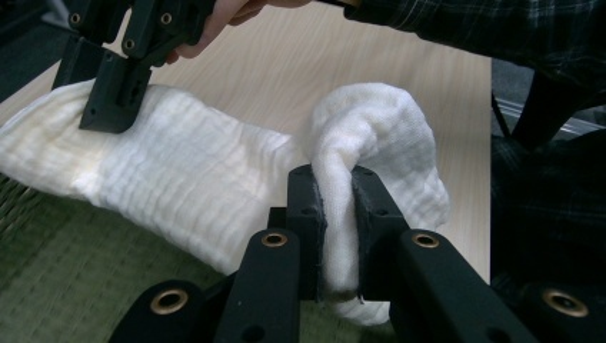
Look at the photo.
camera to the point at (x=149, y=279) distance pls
Depth: 28.0 cm.
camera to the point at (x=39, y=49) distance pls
Depth: 145.4 cm.
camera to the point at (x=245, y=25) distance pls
Depth: 52.0 cm.
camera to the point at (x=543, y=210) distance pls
Depth: 39.7 cm.
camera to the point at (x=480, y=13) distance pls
Depth: 23.3 cm.
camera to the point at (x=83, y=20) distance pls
Depth: 15.8 cm.
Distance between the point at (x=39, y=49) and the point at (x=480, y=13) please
Just about 189.9 cm.
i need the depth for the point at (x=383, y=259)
The camera is 7.9 cm from the point at (x=383, y=259).
